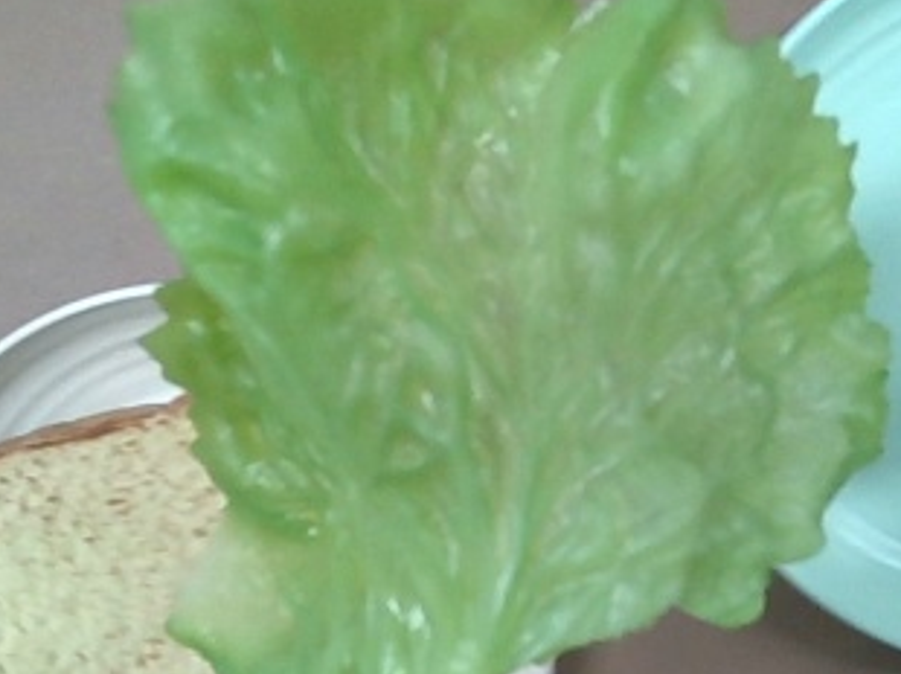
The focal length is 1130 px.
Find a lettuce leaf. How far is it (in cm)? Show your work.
Location: (518, 335)
Opposite edges: (170, 375), (865, 295)
Size in pixels = √((865 - 170)² + (375 - 295)²) = 700 px
True size ≈ 9.0 cm
Depth = focal length × true size / size in pixels = 1130 × 9.0 / 700 = 14.5 cm
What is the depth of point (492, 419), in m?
0.136
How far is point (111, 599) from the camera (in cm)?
30.7
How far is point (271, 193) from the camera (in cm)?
13.6
